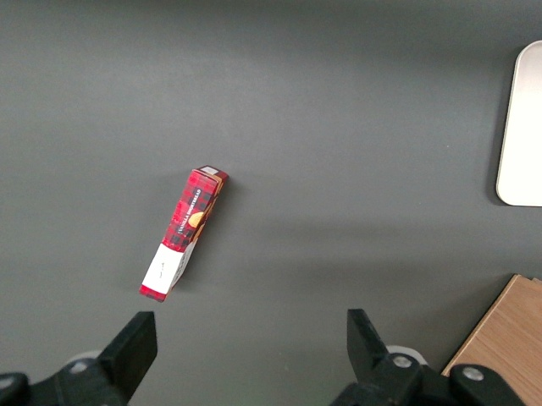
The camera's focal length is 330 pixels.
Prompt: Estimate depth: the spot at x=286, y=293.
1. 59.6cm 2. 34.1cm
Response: 1

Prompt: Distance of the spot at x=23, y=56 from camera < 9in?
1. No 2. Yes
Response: 1

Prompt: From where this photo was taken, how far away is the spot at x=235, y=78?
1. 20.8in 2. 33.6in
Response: 1

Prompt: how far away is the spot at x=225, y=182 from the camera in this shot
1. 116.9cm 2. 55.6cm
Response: 2

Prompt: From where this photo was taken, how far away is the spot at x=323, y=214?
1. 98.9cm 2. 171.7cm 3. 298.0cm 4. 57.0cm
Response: 4

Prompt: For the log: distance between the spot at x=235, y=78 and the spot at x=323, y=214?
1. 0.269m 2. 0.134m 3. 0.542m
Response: 1

